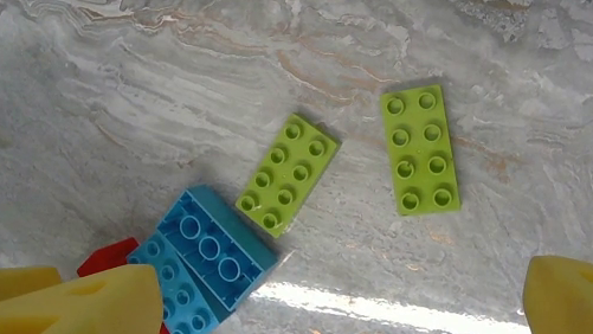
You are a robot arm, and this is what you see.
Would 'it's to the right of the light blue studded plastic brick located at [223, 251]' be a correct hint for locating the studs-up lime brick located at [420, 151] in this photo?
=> yes
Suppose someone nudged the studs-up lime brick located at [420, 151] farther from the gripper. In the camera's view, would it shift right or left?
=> right
